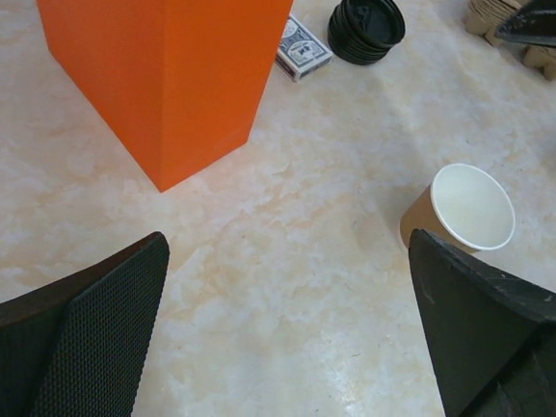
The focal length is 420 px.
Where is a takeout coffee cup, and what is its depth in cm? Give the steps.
Location: (461, 209)
Endpoints: (415, 202), (513, 213)
Apparent size = √((513 − 415)² + (213 − 202)²) = 99 px
Real size ≈ 9.3 cm
Distance from the camera = focal length × real size / apparent size = 420 × 9.3 / 99 = 39.5 cm
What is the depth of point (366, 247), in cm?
43.8
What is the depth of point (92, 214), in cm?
37.9
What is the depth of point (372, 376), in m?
0.378
